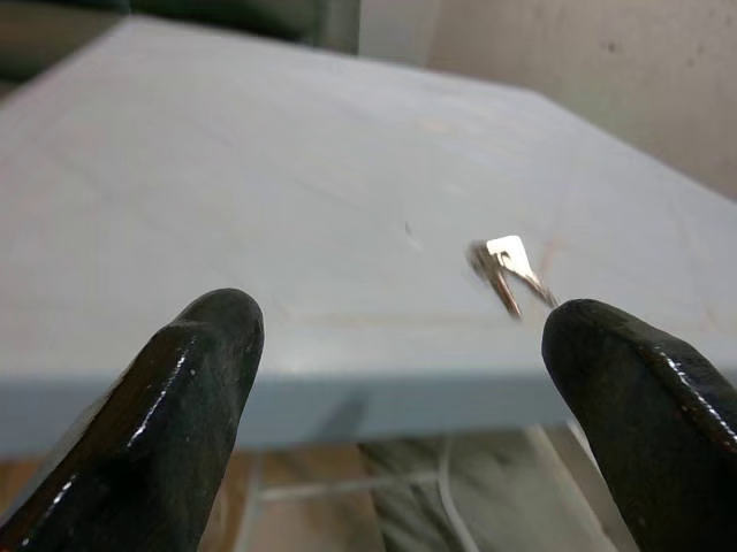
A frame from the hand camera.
I'm wondering how far pixel (617, 31) is from pixel (346, 510). Answer in inches. Use a full sentence. Answer: The straight-line distance between pixel (346, 510) and pixel (617, 31) is 45.1 inches.
Locate the keys and estimate the distance from the camera (inches). If it isn't there, say 'N/A'. Answer: (514, 251), 11.7 inches
Identify the one closer to the camera: pixel (363, 258) or pixel (152, 108). Use a full sentence. Answer: In the comparison between pixel (363, 258) and pixel (152, 108), the closer to the camera is pixel (363, 258).
